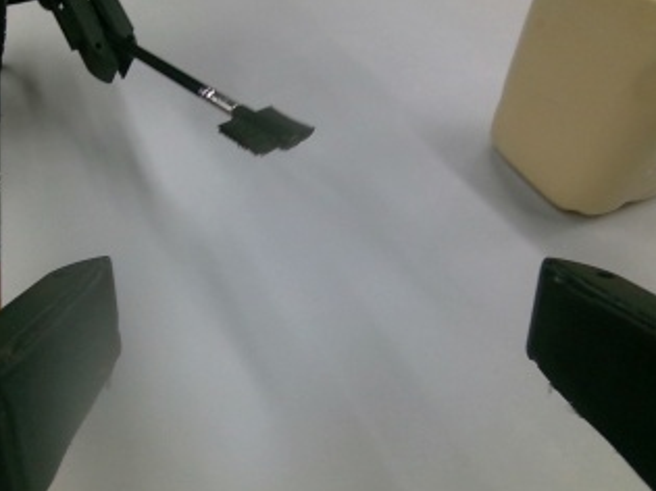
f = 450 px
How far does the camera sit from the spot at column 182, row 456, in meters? About 0.179 meters.
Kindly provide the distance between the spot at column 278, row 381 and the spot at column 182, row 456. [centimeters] About 5.0 centimeters apart.
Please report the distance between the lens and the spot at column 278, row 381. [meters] About 0.198 meters.
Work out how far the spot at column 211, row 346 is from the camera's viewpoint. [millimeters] Around 208 millimeters.
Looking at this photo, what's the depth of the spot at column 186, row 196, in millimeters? Approximately 265 millimeters.
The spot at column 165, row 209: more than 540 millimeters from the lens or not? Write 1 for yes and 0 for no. 0
